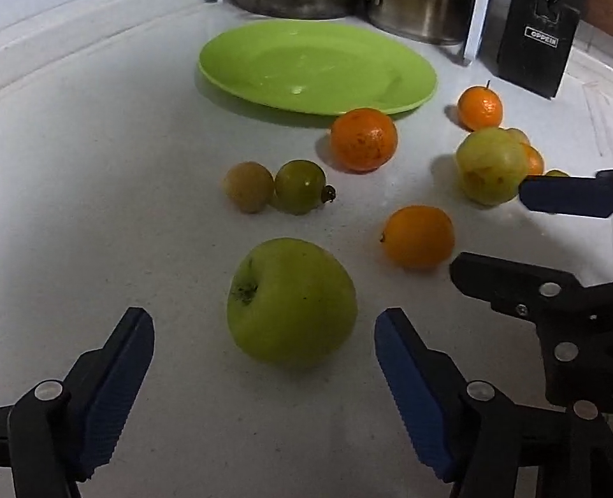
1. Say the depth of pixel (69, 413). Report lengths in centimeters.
approximately 6.3 cm
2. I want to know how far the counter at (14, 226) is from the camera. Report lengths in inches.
approximately 7.4 in
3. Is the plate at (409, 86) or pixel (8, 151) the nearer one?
pixel (8, 151)
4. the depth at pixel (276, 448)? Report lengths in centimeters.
approximately 13.6 cm
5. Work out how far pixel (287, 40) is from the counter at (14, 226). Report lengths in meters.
approximately 0.329 m
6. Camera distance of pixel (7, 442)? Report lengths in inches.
approximately 2.1 in
